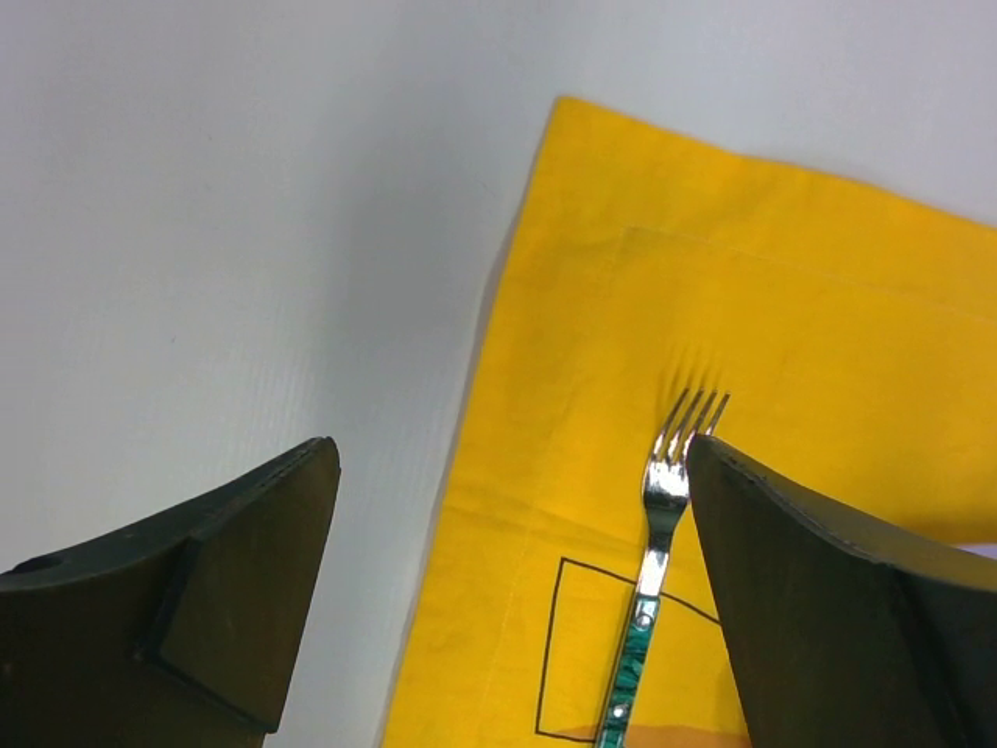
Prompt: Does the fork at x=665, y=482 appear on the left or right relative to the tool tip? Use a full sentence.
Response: To line up with the fork at x=665, y=482, the gripper must shift right.

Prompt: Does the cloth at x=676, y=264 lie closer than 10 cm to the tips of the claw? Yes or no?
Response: No

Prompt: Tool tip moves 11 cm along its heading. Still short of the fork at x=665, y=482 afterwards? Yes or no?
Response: No

